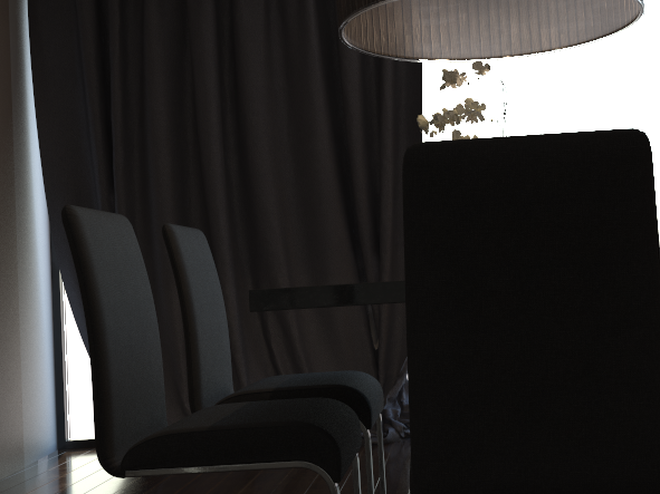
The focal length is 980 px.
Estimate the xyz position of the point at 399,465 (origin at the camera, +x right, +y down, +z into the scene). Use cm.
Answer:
(29, 91, 409)

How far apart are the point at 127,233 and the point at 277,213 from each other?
2665mm

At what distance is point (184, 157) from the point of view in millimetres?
5115

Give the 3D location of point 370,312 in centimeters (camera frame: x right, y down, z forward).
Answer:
(21, 35, 519)

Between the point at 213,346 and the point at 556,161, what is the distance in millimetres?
1709

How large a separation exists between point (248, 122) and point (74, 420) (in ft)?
5.99

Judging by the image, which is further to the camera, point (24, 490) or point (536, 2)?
point (24, 490)

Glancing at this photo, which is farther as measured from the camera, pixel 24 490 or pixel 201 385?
pixel 24 490

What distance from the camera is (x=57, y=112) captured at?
17.1ft

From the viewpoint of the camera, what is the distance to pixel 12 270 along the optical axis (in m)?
4.80

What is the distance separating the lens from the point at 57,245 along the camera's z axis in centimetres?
518

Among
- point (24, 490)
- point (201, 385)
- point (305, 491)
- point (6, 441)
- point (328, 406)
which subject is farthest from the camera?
point (6, 441)

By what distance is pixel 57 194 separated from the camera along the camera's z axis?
517cm

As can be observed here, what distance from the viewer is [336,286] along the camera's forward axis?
1.78 metres

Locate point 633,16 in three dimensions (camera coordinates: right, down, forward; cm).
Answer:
(80, -61, 251)

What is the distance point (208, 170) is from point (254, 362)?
99 centimetres

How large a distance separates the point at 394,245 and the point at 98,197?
1.51 m

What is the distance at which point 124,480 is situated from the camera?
14.0ft

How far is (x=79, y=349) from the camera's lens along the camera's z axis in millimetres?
5364

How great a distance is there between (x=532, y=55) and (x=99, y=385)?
1.59 metres

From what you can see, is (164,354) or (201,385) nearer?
(201,385)

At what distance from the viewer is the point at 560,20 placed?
2.53 metres

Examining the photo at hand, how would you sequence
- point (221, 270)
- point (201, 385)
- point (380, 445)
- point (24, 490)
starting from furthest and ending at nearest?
point (221, 270) > point (24, 490) > point (380, 445) > point (201, 385)
